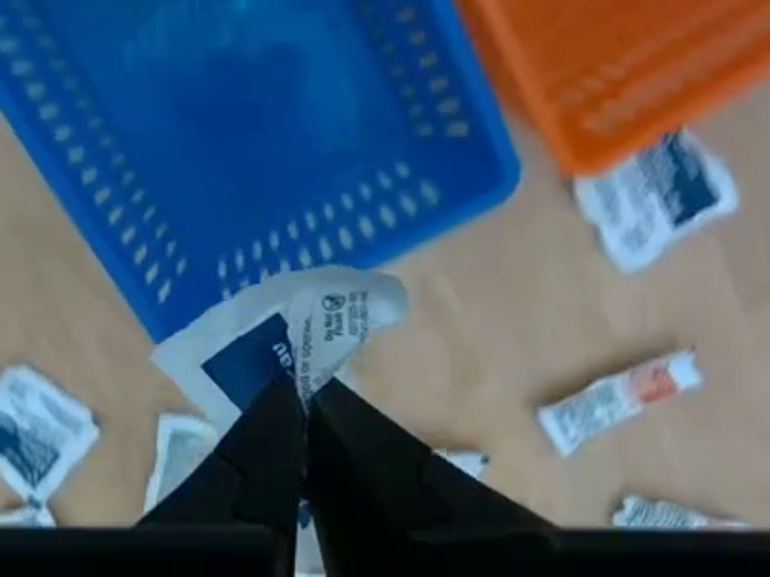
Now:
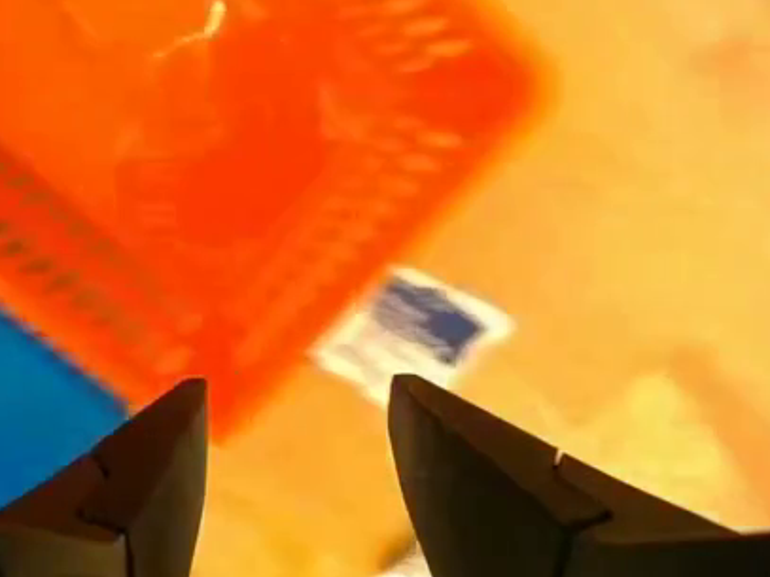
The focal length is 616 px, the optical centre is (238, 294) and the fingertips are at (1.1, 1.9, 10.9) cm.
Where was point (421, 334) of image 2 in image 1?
[669, 193]
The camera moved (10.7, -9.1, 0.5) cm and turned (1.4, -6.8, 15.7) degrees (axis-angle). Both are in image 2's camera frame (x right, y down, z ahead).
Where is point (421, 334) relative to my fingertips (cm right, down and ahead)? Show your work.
Same point in image 1: (669, 193)
Lens distortion: small
With the camera's turn undone = (669, 193) rotated by (-1.4, 6.8, -15.7) degrees = (737, 66)
Parallax in x = 737 - 421 = 316 px
Pixels from centre = 737 - 238 = 499 px
Depth = (focal length * move right - pixels from centre * move ahead) / parallax = (616 * 10.7 - 499 * 0.5) / 316 = (6591.2 - 249.5) / 316 = 6341.7 / 316 = 20.1 cm
Right of the camera = (x - centre x) * depth / focal length = (421 - 238) * 20.1 / 616 = 6.0 cm
Down from the camera = (y - centre y) * depth / focal length = (334 - 294) * 20.1 / 616 = 1.3 cm
From the fingertips = (right, down, depth) - fingertips = (6.0, 1.3, 20.1) - (1.1, 1.9, 10.9) = (4.9, -0.6, 9.2) cm
If I closed now, would that point be between the fingertips? no
